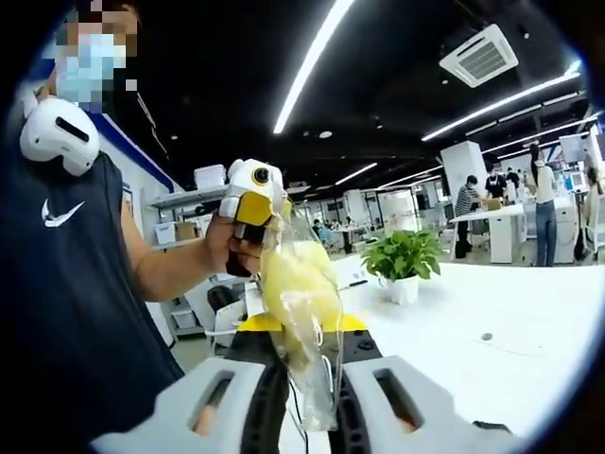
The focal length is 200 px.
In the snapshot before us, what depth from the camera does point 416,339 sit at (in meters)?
0.476

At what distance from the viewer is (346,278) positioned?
1306 millimetres

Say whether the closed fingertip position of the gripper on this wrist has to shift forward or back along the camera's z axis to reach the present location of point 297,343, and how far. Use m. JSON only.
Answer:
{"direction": "back", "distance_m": 0.055}

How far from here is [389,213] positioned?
17.639 feet

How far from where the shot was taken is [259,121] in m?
2.679

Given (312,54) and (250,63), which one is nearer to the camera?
(312,54)

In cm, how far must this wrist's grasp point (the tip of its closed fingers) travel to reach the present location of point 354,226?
572.2

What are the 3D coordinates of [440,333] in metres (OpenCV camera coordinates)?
(0.433, 0.350, 0.447)

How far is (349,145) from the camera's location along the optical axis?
4.065 metres

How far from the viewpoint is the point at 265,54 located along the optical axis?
1.395m

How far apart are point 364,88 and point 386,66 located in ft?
1.638

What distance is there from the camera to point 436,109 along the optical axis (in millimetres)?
2522

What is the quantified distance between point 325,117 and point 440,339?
3.197 meters

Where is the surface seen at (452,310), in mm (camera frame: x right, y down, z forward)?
(548, 325, 533)

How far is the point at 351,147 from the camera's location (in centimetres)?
414.3

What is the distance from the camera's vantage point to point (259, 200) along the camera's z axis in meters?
0.153

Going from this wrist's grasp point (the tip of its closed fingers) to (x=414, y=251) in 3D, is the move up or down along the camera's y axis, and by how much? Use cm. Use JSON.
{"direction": "down", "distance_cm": 5.5}

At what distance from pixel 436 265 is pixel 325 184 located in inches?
208.09

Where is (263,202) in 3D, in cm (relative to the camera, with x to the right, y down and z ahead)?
(-3.2, -1.6, 15.1)

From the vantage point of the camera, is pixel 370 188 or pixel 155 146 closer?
pixel 155 146

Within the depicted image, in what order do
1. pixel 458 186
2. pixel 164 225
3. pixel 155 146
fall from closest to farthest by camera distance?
pixel 164 225 < pixel 155 146 < pixel 458 186

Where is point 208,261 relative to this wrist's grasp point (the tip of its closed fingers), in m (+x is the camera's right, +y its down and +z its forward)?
(-0.161, 0.005, 0.155)

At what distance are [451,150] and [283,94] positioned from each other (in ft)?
15.781

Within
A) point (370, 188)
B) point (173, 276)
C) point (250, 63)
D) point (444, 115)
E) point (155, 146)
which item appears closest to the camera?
point (173, 276)

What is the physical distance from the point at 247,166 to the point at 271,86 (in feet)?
7.574

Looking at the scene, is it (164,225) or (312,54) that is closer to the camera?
(312,54)

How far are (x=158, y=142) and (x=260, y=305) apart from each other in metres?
2.785
